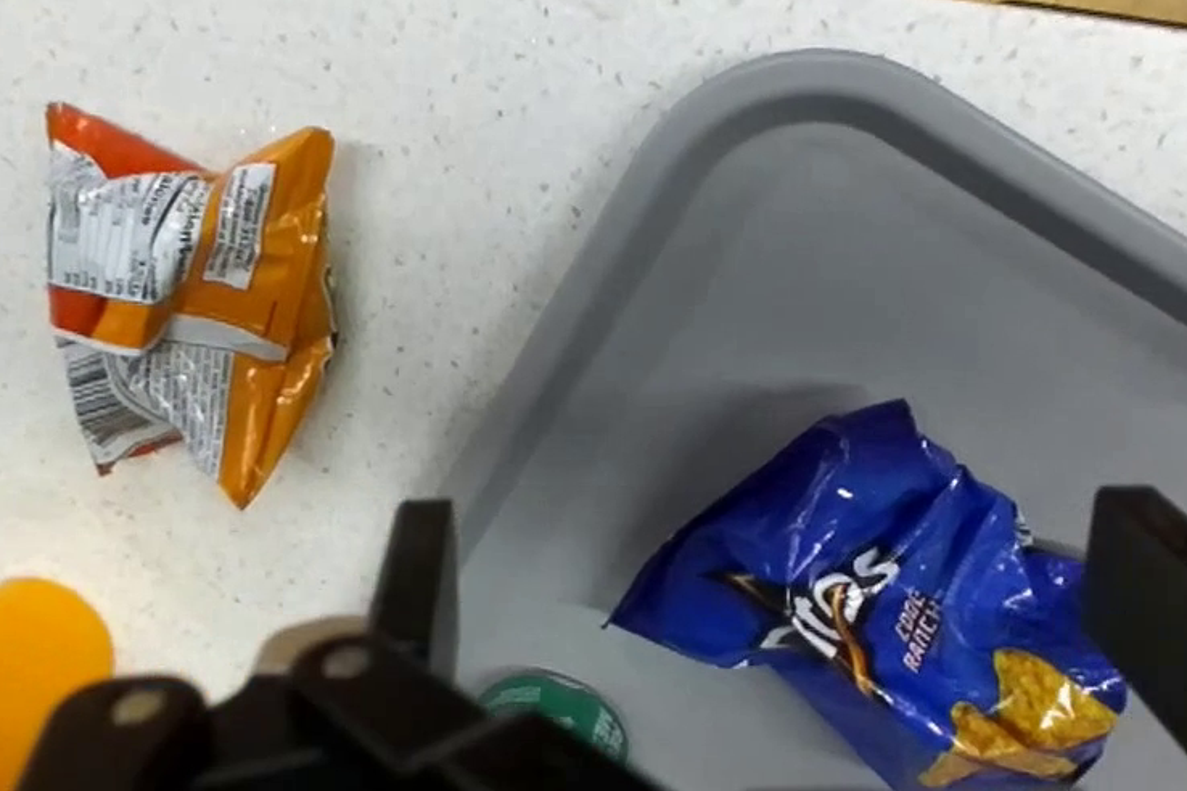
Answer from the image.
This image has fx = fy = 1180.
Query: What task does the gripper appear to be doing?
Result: Picking up or placing snack bags
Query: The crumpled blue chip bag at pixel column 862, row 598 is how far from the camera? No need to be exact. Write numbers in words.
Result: Three hundred thirty-four millimetres.
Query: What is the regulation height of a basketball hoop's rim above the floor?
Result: 10 feet (about 3.05 m)
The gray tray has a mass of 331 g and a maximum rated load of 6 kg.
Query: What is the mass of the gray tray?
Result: 331 g
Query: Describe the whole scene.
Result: A black gripper is seen from above a speckled white counter and a gray tray. A blue Cool Ranch chip bag and a round green item are in the tray, while an orange bag lies back side up on the counter. Part of a rounded orange object shows at the left edge.
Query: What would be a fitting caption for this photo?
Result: A robot gripper hovers over a gray tray and a speckled counter with snack bags.
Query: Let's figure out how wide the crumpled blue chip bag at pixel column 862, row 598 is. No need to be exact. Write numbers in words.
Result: One hundred twenty-one millimetres.
